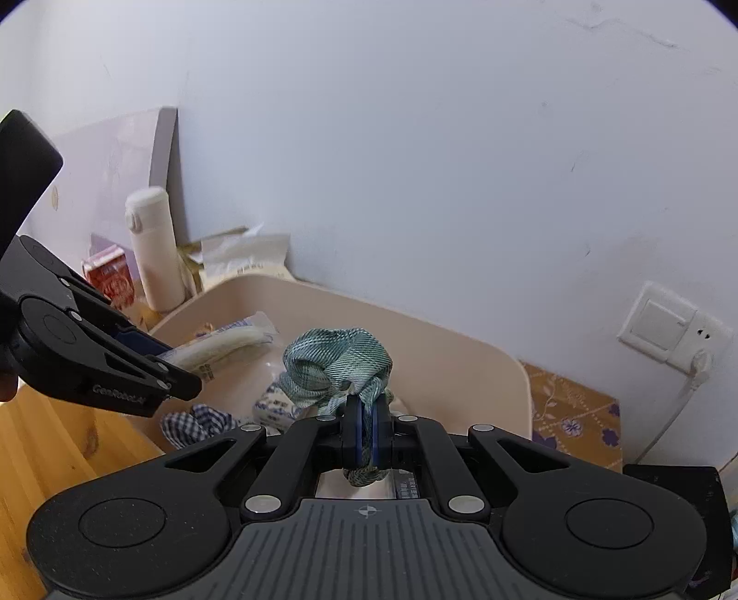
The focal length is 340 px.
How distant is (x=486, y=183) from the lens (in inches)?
13.83

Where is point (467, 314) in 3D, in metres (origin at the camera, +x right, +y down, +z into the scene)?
(0.134, -0.014, 0.446)

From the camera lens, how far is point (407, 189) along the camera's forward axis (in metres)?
0.399

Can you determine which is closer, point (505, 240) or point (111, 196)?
point (505, 240)

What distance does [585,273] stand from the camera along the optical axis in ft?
1.132

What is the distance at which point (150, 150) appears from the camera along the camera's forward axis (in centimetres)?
48.7

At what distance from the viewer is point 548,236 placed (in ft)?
1.137

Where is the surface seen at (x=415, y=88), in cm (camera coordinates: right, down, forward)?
(5.6, -27.0, 32.6)

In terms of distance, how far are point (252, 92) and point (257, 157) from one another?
0.351ft

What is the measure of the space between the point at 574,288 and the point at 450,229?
0.168 meters

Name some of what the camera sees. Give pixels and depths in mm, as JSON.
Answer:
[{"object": "green plaid scrunchie", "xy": [335, 365], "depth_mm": 129}, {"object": "beige bin", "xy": [461, 351], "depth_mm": 290}]

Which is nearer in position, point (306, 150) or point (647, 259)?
point (647, 259)

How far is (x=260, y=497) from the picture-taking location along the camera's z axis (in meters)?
0.059

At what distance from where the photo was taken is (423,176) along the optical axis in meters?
0.381

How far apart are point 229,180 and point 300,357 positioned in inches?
19.78

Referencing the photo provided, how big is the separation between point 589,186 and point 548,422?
27.4 centimetres

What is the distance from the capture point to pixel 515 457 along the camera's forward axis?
7.8 cm
